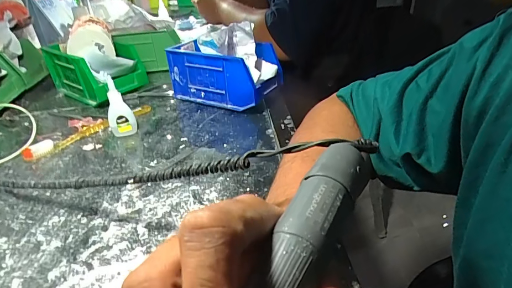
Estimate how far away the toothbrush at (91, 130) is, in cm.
47.3
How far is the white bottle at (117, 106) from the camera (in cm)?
44.2
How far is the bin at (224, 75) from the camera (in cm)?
53.7
